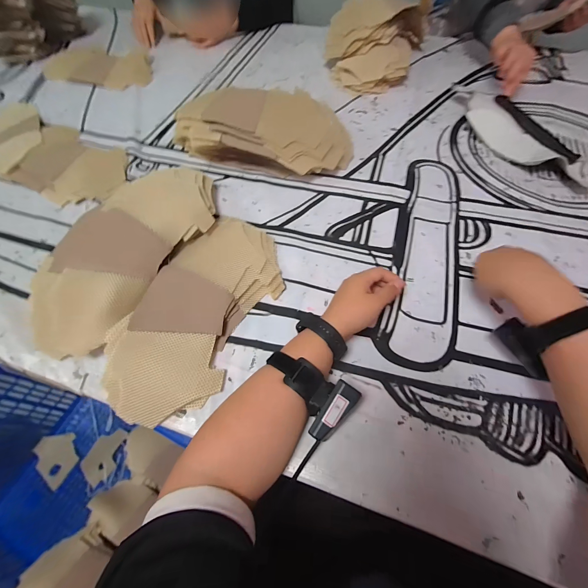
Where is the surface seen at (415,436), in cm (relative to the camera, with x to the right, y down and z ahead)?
(14.5, 17.1, 34.5)

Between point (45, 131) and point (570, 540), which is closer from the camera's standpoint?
point (570, 540)

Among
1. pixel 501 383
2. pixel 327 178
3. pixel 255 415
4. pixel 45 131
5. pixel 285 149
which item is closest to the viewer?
pixel 255 415

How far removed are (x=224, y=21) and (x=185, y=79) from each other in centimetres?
38.0

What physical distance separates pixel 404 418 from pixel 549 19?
3.461 feet

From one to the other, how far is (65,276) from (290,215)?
1.194ft

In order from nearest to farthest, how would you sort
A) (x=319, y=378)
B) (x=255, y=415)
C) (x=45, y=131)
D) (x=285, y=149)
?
(x=255, y=415)
(x=319, y=378)
(x=285, y=149)
(x=45, y=131)

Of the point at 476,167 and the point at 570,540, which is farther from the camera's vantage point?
the point at 476,167

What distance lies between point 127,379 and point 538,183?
2.509 ft

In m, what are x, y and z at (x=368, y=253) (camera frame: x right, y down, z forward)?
(0.124, -0.067, 0.482)

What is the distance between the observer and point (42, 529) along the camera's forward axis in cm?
96.5

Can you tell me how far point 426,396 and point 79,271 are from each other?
1.652ft

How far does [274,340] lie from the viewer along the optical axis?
1.402 ft

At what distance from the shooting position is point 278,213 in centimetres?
53.5

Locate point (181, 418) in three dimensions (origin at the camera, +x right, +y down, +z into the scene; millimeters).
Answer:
(-143, 159, 365)

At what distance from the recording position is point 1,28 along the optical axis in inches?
34.37

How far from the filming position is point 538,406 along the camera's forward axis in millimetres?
357

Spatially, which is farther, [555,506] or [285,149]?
[285,149]

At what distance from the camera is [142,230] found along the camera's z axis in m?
0.45

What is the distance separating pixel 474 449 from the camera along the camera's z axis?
1.106 feet

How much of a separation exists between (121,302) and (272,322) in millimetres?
218

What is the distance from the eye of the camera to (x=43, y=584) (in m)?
0.66

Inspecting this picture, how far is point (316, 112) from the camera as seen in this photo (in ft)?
1.78
